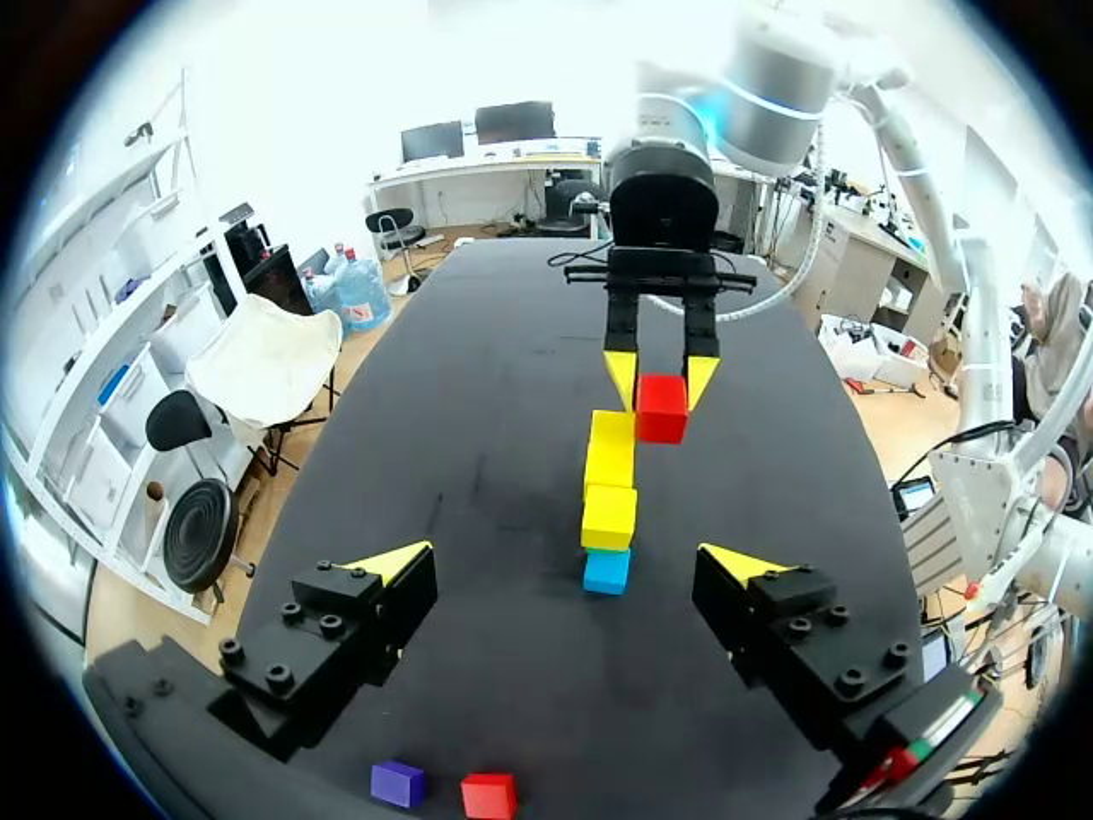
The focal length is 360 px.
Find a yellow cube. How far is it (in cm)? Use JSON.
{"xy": [608, 521], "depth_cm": 20.4}
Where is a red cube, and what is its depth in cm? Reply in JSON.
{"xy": [661, 393], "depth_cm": 21.0}
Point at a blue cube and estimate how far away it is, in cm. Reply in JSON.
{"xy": [608, 568], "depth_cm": 23.9}
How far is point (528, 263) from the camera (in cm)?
62.9
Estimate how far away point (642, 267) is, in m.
0.231
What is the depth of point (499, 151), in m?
2.237
